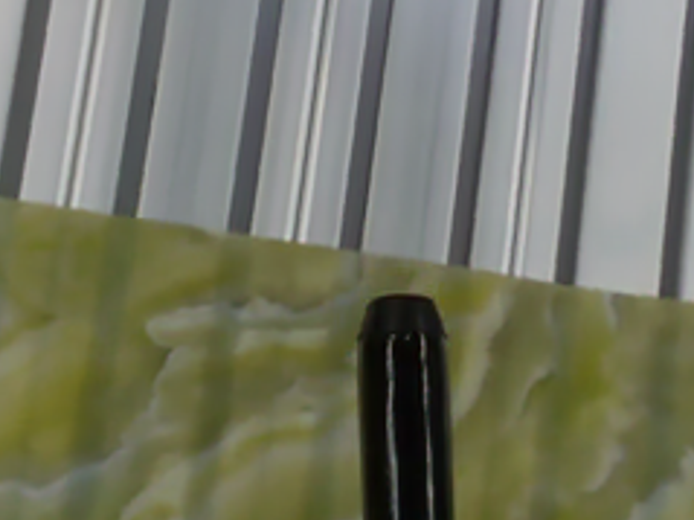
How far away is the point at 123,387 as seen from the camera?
17.85 inches

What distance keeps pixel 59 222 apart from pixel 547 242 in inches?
6.84

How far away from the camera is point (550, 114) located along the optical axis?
48.6cm

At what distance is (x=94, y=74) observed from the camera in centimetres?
47.2

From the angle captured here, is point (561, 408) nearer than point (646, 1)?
Yes

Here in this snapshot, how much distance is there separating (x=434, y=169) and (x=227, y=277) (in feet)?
0.277

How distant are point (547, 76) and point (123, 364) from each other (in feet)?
0.614

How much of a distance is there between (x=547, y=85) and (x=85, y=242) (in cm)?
17.7

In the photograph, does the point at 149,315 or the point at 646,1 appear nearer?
the point at 149,315

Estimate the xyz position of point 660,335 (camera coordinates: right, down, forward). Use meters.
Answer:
(0.115, 0.028, 0.473)

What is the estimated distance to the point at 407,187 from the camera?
18.74 inches

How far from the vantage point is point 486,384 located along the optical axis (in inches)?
18.32

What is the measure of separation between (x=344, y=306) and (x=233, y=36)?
0.106 m

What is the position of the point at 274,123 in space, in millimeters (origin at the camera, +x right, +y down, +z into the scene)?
(-26, -49, 475)

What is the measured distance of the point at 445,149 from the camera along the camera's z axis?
47.9 centimetres

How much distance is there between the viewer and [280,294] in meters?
0.464

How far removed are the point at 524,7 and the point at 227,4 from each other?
0.361 ft

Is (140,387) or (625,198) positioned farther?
(625,198)

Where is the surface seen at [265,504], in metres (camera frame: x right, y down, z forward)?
(-0.028, 0.084, 0.451)

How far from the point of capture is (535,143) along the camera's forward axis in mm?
484

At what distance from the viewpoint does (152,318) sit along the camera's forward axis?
0.458m
